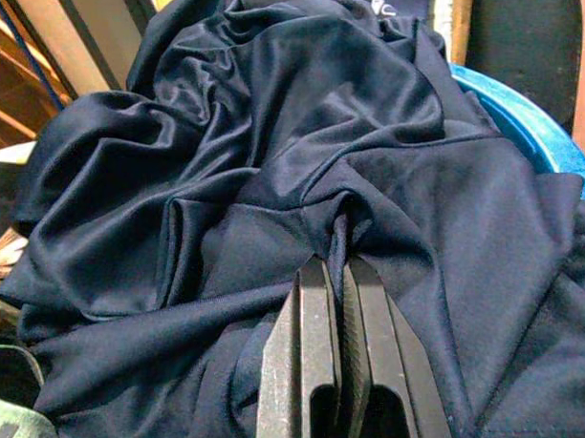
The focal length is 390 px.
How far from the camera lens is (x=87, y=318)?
0.149 m

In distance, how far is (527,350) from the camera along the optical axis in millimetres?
93

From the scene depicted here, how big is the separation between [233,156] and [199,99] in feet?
0.170

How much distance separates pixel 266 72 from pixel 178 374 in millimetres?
150

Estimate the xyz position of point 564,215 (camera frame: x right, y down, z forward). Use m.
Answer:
(0.075, -0.001, 0.106)

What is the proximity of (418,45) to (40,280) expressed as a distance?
0.696 feet

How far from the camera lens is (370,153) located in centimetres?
12.7

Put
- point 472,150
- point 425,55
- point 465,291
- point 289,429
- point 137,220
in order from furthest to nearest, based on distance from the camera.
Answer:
point 425,55 → point 137,220 → point 472,150 → point 465,291 → point 289,429

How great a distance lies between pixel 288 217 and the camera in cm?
12.5

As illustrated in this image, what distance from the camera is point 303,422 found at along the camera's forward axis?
0.205 ft

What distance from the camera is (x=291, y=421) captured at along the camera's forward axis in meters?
0.063

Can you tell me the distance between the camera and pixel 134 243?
15.8 centimetres

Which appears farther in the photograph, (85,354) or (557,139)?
(557,139)

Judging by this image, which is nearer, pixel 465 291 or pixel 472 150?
pixel 465 291

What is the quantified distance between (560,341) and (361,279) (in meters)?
0.050

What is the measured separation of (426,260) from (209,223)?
3.09 inches

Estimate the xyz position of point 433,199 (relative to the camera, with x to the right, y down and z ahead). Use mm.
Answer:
(43, -6, 118)

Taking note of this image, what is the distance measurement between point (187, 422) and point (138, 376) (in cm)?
2.4

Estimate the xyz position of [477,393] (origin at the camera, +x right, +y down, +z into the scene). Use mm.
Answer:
(41, 39, 86)

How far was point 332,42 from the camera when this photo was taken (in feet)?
0.638

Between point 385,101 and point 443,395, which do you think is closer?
point 443,395

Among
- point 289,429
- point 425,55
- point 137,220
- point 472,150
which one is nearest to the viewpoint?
point 289,429

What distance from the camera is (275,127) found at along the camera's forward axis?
20.4cm
